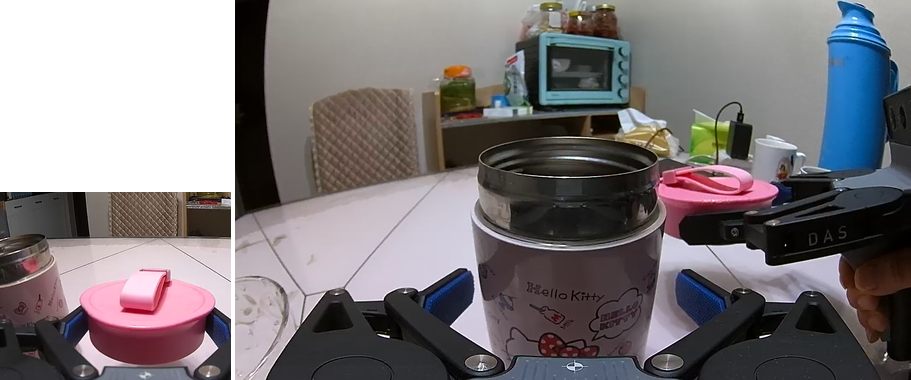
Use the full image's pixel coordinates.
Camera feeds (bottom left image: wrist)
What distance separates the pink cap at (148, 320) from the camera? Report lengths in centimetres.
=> Approximately 10.8 cm.
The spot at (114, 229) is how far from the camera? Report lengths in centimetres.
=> Approximately 133.6 cm.
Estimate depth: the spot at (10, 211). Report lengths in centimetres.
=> Approximately 222.1 cm.
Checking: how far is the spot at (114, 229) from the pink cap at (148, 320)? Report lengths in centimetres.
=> Approximately 128.4 cm.
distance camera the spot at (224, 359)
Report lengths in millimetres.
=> Approximately 62 mm.
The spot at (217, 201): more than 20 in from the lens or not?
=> Yes.
